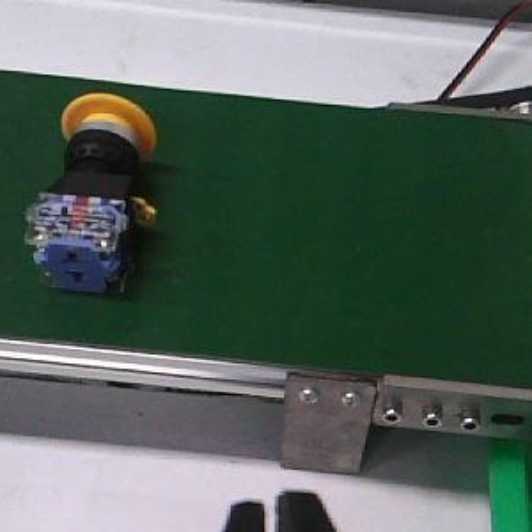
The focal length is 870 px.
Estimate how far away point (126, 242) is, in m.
0.32
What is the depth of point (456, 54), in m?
0.49
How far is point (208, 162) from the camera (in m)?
0.36
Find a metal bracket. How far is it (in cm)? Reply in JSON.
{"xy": [328, 408], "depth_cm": 32.2}
